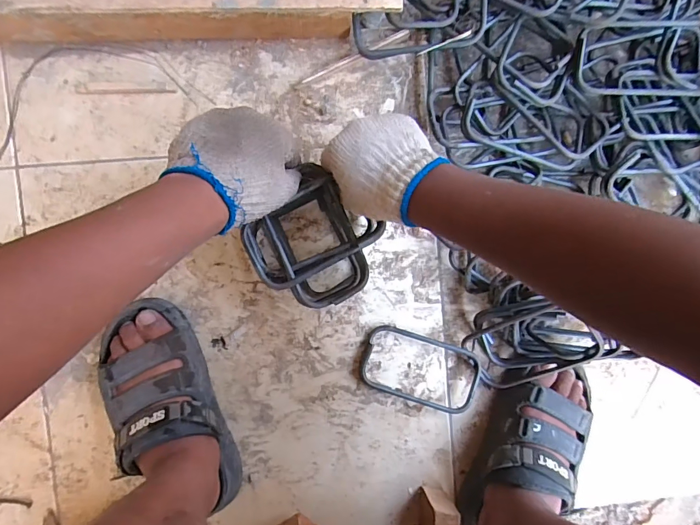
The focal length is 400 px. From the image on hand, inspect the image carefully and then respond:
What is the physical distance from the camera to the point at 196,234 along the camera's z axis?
28.6 cm

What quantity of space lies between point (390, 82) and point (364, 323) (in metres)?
0.301

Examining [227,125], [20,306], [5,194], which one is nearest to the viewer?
[20,306]

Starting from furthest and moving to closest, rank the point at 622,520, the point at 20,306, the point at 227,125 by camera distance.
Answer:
the point at 622,520 > the point at 227,125 > the point at 20,306

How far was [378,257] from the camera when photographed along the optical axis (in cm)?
51.1

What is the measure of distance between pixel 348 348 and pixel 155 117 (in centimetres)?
36.6

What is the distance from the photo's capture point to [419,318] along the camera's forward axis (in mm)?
514

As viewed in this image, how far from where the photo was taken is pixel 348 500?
0.509 metres

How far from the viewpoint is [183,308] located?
1.606 ft

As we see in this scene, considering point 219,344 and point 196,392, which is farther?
point 219,344

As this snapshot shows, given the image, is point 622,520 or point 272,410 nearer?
point 272,410

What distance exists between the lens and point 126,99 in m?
0.481

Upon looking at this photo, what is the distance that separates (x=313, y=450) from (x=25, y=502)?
357 mm

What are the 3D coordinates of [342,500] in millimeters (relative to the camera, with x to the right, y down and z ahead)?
(-11, 309, 509)

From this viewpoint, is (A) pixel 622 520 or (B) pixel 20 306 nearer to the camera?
(B) pixel 20 306

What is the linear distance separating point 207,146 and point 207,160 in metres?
0.016

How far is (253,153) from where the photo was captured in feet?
1.064

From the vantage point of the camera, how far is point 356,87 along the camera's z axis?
1.656ft

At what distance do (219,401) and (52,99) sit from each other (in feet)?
1.354

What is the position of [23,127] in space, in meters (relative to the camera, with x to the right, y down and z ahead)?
(-0.388, -0.160, 0.476)

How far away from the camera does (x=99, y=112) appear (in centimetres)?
47.7

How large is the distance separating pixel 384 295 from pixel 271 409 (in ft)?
0.668

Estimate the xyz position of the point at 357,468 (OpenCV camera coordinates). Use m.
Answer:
(0.009, 0.266, 0.508)
